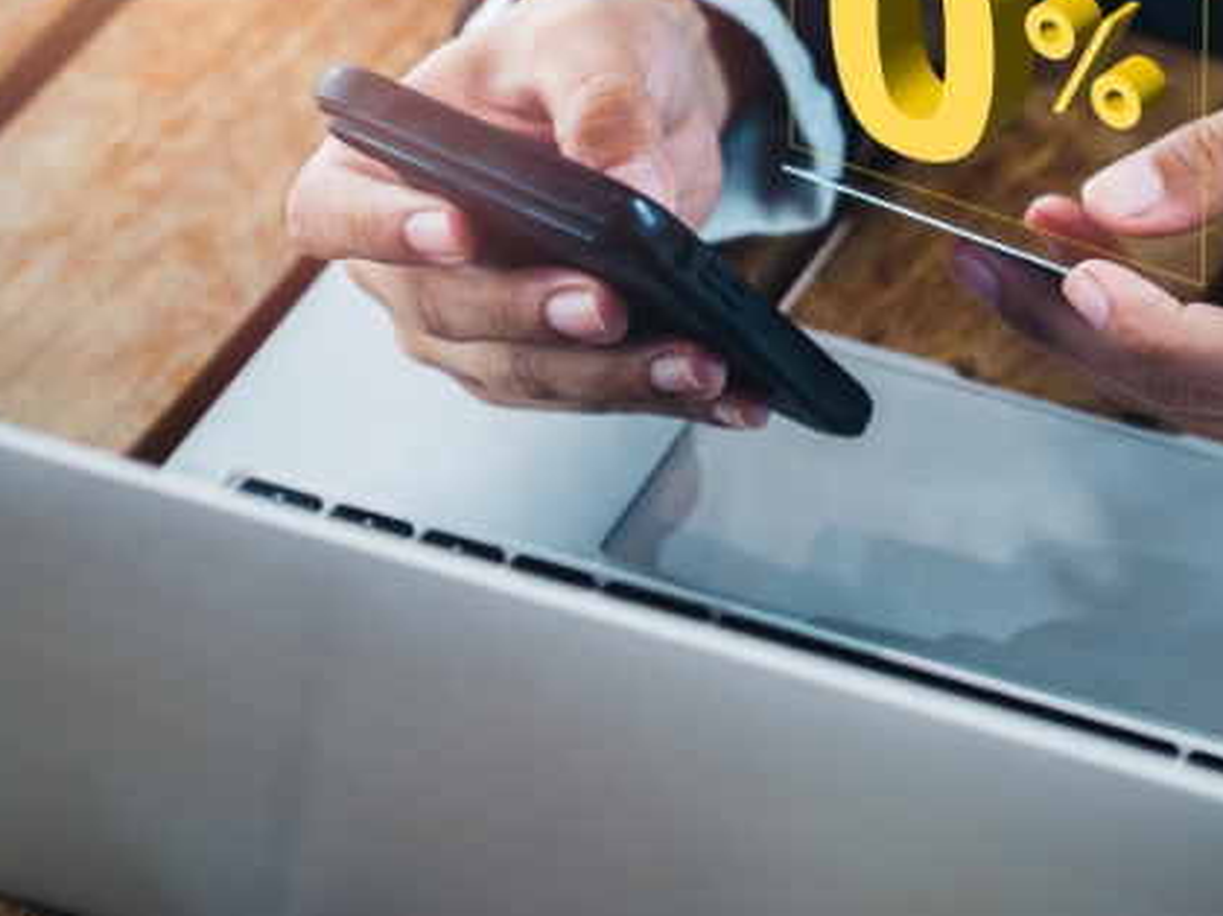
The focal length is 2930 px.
<question>Kindly provide the distance between the black smartphone @ (591, 237) and the laptop trackpad @ (1008, 546). Give it in mm.</question>
<answer>123 mm</answer>
<question>The black smartphone is how far from the camera (mm)?</question>
<answer>518 mm</answer>
<question>Give me the range from the camera to the laptop trackpad. Give it in mm.</question>
<answer>592 mm</answer>
